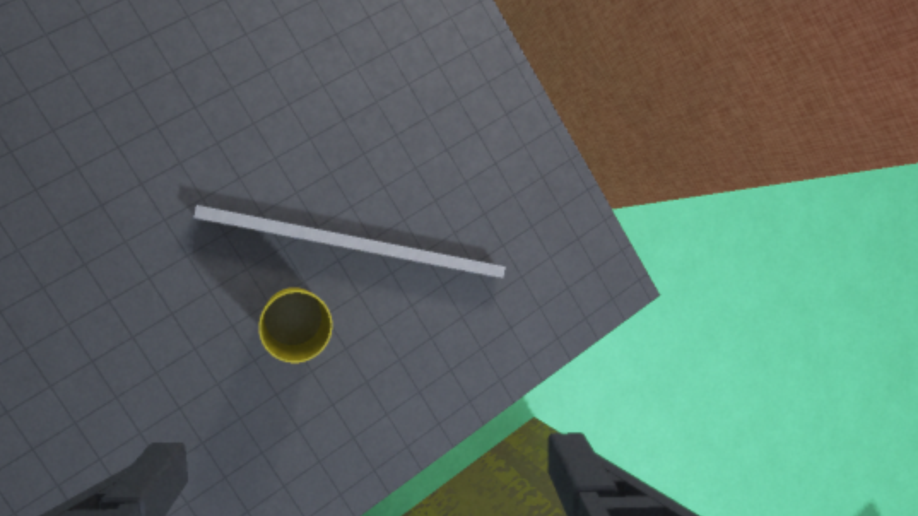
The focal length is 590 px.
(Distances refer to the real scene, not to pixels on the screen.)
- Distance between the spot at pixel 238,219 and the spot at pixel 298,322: 0.088 meters
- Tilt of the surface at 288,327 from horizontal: 0°
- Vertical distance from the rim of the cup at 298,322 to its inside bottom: 0.063 meters
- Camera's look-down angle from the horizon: 72°
